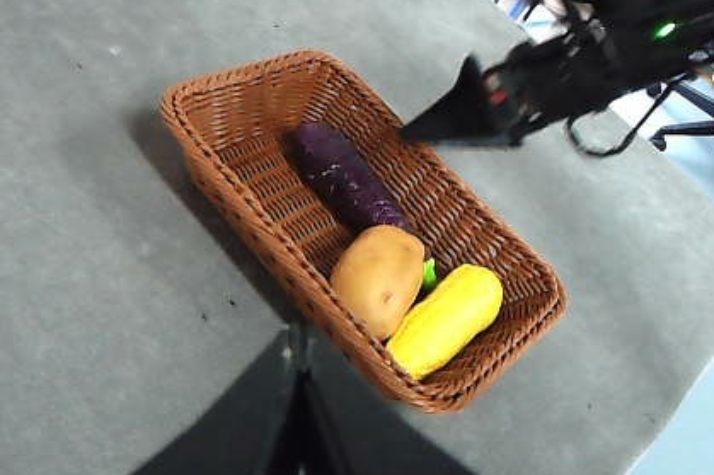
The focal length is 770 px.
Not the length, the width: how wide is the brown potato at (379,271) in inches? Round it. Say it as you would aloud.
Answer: two inches
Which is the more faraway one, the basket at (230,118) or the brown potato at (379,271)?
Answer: the basket
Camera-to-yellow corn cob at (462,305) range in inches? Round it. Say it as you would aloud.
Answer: twenty-one inches
